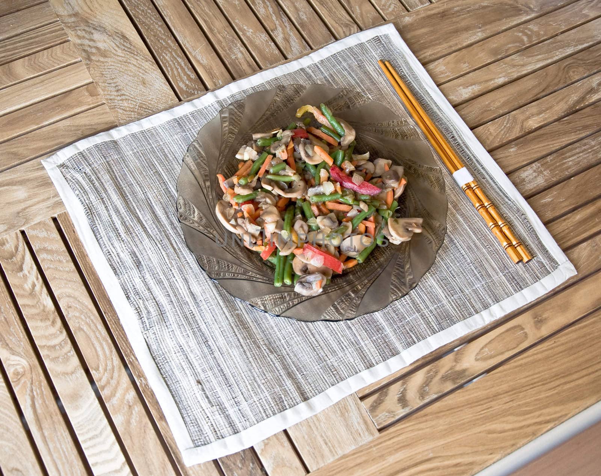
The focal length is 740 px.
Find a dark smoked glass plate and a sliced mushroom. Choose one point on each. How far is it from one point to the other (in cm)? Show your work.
Dark smoked glass plate: pixel (249, 265), depth ≈ 65.6 cm
Sliced mushroom: pixel (309, 268), depth ≈ 64.7 cm
Difference across the image ≈ 5.3 cm
Depth difference = 65.6 − 64.7 = 0.9 cm
Distance = √(difference across the image² + depth difference²) = √(5.3² + 0.9²) = 5.4 cm
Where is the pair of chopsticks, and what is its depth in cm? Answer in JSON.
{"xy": [458, 170], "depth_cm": 76.4}
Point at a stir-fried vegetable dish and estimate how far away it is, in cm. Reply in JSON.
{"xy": [313, 200], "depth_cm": 67.8}
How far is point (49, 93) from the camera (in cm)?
81.0
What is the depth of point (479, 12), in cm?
89.2
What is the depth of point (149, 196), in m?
0.741
